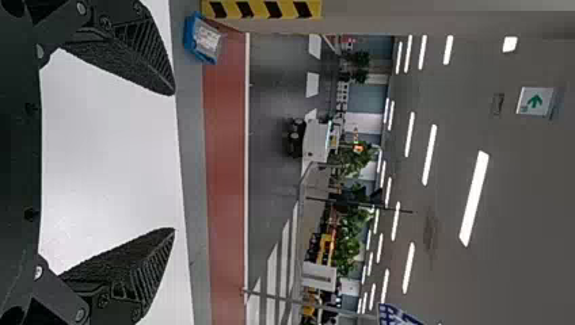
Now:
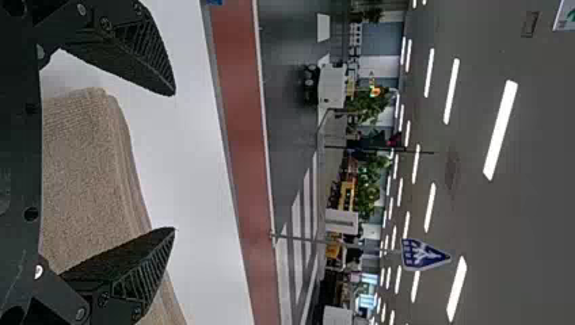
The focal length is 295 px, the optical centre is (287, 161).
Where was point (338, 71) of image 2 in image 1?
[323, 127]
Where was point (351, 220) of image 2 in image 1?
[329, 275]
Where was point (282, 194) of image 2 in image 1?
[258, 244]
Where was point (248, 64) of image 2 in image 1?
[236, 117]
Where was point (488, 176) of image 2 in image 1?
[464, 242]
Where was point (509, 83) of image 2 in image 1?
[481, 153]
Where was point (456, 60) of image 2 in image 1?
[434, 125]
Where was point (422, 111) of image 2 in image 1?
[402, 171]
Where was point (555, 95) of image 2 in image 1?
[522, 170]
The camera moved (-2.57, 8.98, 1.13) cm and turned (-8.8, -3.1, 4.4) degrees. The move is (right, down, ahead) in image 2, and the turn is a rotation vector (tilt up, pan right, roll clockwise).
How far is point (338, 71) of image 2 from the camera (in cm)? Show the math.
Same point in image 1: (323, 127)
Lens distortion: small
With the camera's turn undone = (323, 127) rotated by (8.8, 3.1, -4.4) degrees = (336, 76)
Disparity in y = 76 − 71 = 5 px, too small to triangulate
Estimated depth ≈ 493.8 cm
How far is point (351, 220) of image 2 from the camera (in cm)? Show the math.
Same point in image 1: (329, 275)
Lens distortion: small
With the camera's turn undone = (329, 275) rotated by (8.8, 3.1, -4.4) degrees = (350, 222)
Disparity in y = 222 − 220 = 2 px, too small to triangulate
Estimated depth ≈ 753.7 cm
